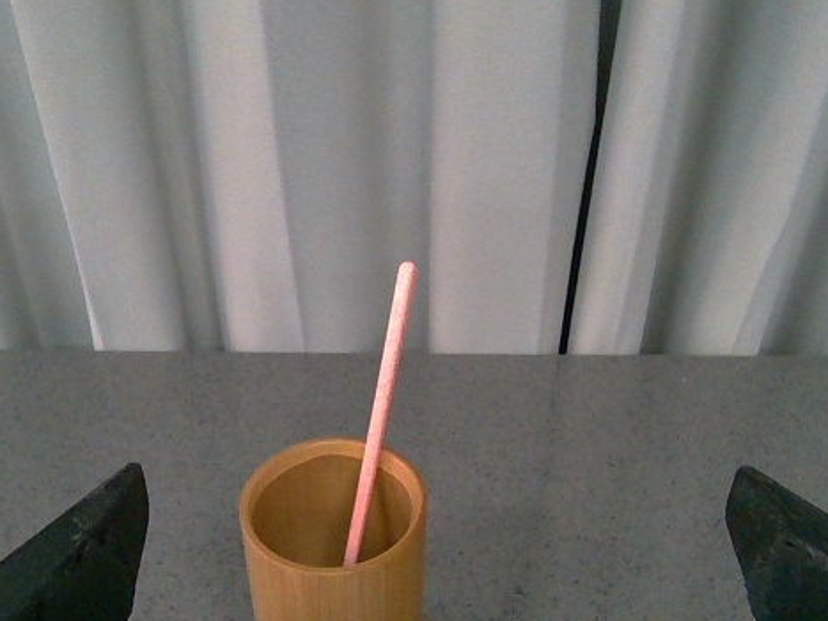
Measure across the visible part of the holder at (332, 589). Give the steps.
Actual span ~ 7.5 cm
Edge pixels: (250, 590), (422, 590)
Span in pixels = 422 - 250 = 172 px
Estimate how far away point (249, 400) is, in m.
0.594
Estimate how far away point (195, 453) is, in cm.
53.3
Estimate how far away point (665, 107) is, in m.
0.527
